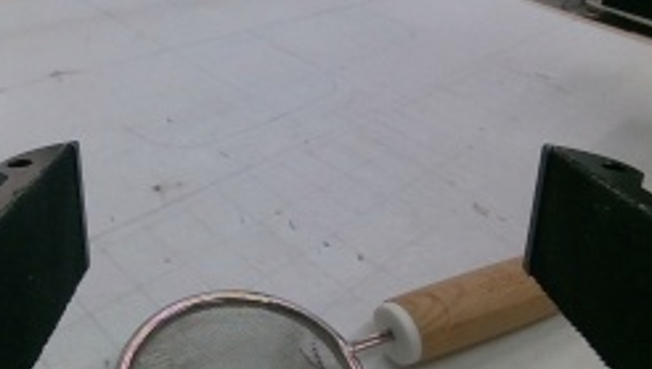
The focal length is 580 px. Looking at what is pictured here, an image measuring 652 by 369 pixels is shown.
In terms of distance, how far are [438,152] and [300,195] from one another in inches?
3.68

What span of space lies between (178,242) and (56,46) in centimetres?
19.1

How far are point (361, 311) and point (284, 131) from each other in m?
0.122

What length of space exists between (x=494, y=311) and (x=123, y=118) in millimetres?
194

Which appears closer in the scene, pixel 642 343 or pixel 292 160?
pixel 642 343

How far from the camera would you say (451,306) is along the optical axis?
196 mm

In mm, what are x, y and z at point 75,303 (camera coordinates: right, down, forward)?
(-84, 40, 185)

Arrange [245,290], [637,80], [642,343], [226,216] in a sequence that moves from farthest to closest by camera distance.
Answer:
1. [637,80]
2. [226,216]
3. [245,290]
4. [642,343]

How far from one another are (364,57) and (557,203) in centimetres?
32.1

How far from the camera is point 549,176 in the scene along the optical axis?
0.105m

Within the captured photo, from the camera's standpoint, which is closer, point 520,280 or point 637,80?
point 520,280

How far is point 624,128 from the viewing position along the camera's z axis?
0.392m

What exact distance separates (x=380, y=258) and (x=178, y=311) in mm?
85

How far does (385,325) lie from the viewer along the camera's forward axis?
0.642ft

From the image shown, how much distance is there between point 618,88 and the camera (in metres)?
0.449

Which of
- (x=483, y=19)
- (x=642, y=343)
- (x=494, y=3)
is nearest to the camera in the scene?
(x=642, y=343)

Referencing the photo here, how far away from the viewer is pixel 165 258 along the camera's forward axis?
8.30 inches

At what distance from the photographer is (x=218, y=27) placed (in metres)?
0.404

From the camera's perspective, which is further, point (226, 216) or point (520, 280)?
point (226, 216)

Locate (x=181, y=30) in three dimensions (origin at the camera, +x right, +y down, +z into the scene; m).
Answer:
(-0.101, -0.108, 0.389)

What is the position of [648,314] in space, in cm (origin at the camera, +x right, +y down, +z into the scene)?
(4.2, 1.7, 8.3)

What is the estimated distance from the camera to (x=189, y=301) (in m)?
0.194

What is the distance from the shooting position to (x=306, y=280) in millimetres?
219
